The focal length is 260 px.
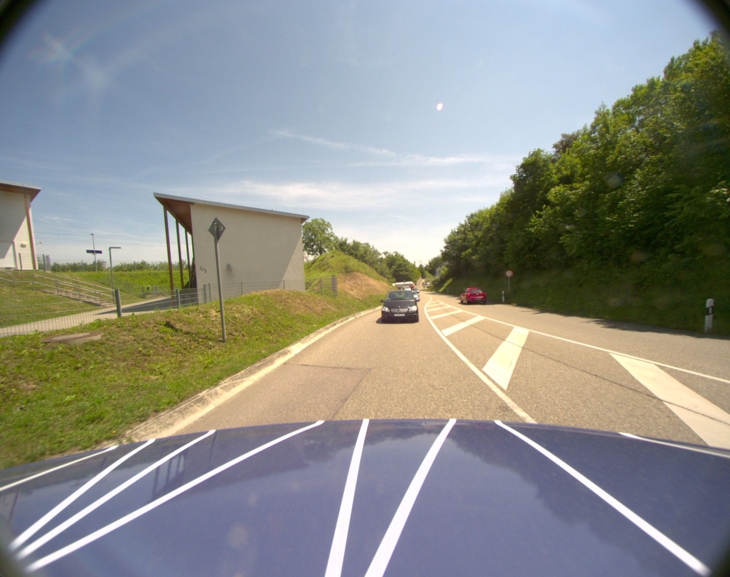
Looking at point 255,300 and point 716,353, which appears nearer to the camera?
point 716,353

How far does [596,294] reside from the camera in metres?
14.1

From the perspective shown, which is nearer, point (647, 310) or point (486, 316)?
point (647, 310)

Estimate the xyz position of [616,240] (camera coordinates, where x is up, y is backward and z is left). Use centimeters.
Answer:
(263, -1320, -1285)

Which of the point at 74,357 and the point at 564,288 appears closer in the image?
the point at 74,357

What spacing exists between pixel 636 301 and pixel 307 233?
161 ft

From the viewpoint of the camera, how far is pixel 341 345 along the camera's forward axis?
8.10 metres

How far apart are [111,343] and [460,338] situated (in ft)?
29.9

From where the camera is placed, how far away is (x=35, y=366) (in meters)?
3.89

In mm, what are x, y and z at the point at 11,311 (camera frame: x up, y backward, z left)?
(-951, -12173, 16868)

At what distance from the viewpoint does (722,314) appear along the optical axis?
817cm

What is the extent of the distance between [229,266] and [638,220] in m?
22.8

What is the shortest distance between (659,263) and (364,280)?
23.8 metres

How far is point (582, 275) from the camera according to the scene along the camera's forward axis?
16650mm

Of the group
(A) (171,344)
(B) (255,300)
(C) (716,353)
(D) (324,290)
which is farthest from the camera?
(D) (324,290)

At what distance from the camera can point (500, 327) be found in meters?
11.1

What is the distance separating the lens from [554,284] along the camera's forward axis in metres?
18.3

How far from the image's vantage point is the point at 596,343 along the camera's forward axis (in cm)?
770

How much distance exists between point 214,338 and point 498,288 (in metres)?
29.6

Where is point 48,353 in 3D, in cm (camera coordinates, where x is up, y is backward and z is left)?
(-101, -421, 523)

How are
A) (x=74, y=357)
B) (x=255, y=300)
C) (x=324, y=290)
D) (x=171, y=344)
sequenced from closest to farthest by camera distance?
(x=74, y=357) < (x=171, y=344) < (x=255, y=300) < (x=324, y=290)

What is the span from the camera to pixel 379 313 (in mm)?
19885

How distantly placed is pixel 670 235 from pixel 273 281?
66.9 feet
